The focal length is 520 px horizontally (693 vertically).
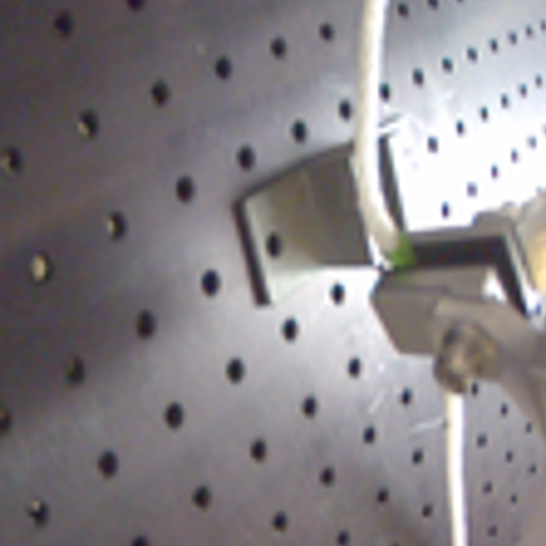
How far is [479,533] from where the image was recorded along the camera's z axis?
26.4 centimetres

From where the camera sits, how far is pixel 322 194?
0.594 feet

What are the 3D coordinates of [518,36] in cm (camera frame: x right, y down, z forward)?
(14.8, -10.8, 27.6)

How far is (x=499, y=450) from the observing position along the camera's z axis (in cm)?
27.0

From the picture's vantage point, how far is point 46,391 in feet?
0.458

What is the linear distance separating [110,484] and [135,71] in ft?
0.317

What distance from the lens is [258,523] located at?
181 mm

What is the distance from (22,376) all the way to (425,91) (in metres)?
0.189

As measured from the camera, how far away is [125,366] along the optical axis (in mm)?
153

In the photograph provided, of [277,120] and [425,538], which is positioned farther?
[425,538]

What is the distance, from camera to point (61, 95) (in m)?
0.140

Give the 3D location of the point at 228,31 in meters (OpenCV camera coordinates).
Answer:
(-0.015, -0.062, 0.170)

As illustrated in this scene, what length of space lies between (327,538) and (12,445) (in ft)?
0.413

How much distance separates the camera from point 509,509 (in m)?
0.281

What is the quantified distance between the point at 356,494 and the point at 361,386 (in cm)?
3.5

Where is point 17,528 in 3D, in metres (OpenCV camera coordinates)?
(-0.076, 0.057, 0.134)

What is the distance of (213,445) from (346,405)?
59 mm

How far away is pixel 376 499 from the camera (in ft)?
0.706

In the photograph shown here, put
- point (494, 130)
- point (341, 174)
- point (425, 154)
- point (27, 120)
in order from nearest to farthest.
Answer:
point (27, 120)
point (341, 174)
point (425, 154)
point (494, 130)

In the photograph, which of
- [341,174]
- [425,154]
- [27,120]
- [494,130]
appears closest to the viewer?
[27,120]

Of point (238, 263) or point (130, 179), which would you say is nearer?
point (130, 179)

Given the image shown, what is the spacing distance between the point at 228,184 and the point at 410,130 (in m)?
0.094

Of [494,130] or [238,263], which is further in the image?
[494,130]
